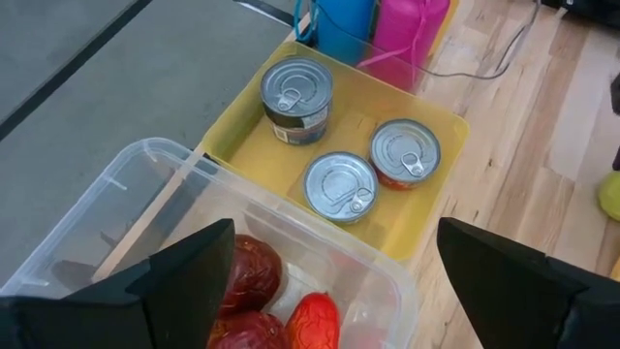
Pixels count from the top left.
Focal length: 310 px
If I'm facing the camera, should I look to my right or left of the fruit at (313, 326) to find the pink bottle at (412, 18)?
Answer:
left
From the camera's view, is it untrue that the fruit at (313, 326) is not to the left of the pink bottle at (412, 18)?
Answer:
yes
